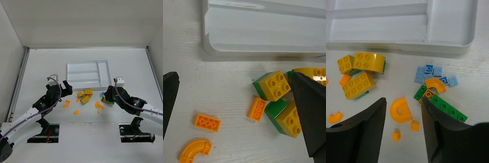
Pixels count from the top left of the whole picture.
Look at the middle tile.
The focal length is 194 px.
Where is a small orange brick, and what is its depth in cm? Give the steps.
Location: (257, 108)
Edge pixels: (253, 119), (261, 99)
Size in pixels = sqrt((261 - 253)^2 + (119 - 99)^2) = 22 px
Real size ≈ 3.2 cm
Distance from the camera = focal length * real size / size in pixels = 194 * 3.2 / 22 = 28.2 cm
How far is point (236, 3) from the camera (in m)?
0.29
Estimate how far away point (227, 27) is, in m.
0.29
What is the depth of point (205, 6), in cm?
26.5
